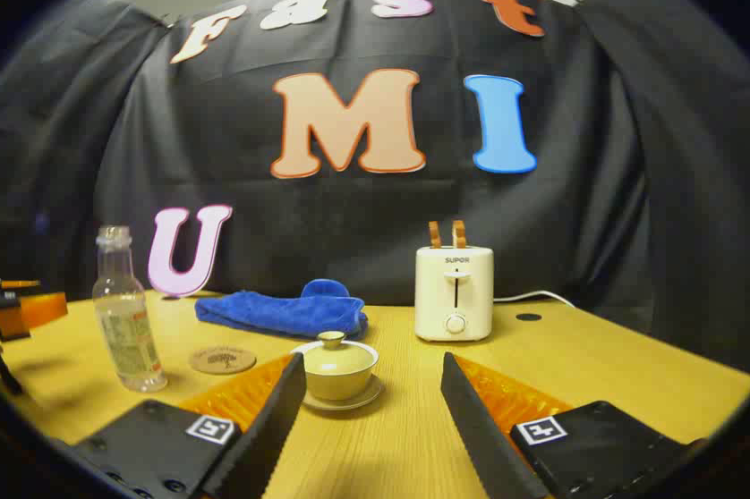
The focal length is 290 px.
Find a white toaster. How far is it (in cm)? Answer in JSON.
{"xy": [453, 269], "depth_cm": 42.7}
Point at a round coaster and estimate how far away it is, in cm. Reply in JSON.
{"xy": [218, 360], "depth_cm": 31.6}
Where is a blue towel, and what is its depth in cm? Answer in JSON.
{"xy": [326, 309], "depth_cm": 49.4}
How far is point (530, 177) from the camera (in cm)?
63.6
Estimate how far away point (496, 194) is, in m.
0.66
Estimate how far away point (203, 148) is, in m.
0.72
